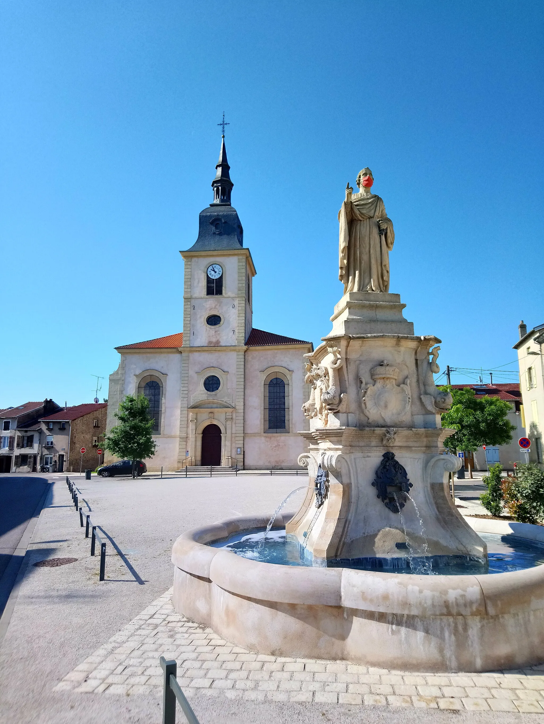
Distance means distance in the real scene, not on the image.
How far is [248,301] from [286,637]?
3531 centimetres

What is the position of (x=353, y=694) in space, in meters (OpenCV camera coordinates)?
(0.58, 2.36, 3.33)

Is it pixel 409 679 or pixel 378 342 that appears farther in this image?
pixel 378 342

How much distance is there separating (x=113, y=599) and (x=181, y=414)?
28515 mm

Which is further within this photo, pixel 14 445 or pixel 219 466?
pixel 14 445

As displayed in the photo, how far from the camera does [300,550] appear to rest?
5.78 meters

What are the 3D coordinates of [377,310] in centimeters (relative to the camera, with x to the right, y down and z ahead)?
(140, -68, 621)

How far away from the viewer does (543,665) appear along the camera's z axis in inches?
145

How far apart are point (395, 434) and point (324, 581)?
2184 millimetres

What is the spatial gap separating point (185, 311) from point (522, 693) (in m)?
34.2

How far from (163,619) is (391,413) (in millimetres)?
3445

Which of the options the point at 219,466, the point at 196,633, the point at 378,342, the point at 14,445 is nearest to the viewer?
the point at 196,633

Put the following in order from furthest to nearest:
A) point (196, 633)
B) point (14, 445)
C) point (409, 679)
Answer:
point (14, 445) > point (196, 633) > point (409, 679)

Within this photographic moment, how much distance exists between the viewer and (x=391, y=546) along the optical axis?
513 centimetres

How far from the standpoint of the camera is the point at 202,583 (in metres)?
4.82

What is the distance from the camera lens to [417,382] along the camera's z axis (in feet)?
19.6

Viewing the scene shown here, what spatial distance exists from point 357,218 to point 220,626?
5.30 m

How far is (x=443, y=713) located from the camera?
3090mm

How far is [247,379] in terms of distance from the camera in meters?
34.6

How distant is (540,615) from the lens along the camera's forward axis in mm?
3764

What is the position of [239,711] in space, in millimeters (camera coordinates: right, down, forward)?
(-223, 2378, 3197)

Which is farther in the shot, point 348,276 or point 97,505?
point 97,505

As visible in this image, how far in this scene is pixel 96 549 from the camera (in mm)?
9078
